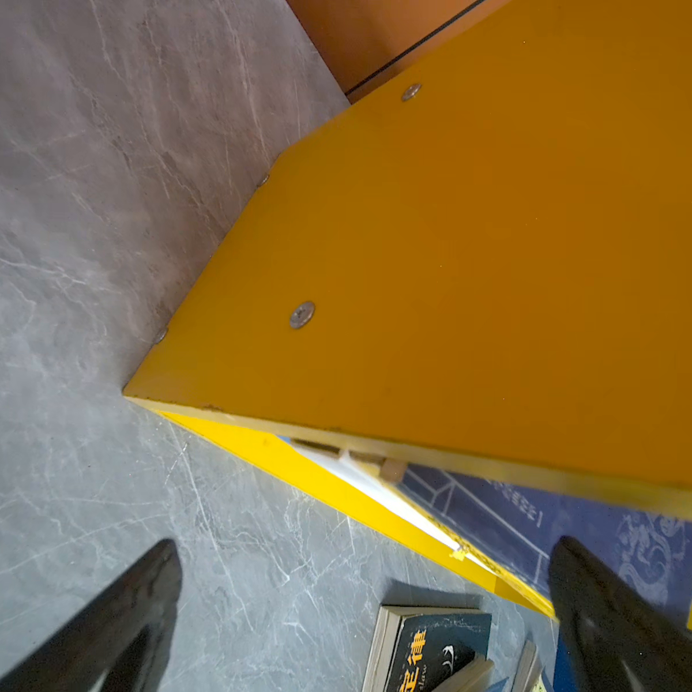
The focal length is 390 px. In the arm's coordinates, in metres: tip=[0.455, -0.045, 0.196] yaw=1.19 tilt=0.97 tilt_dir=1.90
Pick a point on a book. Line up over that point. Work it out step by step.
Book: at (425, 642)
Going straight down, the gripper lands at: (119, 463)
Offset right in the image ≈ 0.266 m
Offset up in the image ≈ -0.194 m
Image right, in the arm's axes = (cos(yaw), sin(yaw)) = (cos(1.19), sin(1.19)) = (0.372, 0.928)
Image up, in the arm's axes = (-sin(yaw), cos(yaw)) = (-0.928, 0.372)
Move = offset right × image right + offset up × image up = 0.266 × (0.372, 0.928) + (-0.194) × (-0.928, 0.372) = (0.279, 0.175) m
Target = tip + move = (0.455, -0.045) + (0.279, 0.175) = (0.734, 0.130) m
Length of the move = √(0.279² + 0.175²) = 0.329 m
Lined up before the move (within 0.02 m)? 0.329 ≥ 0.02, so no
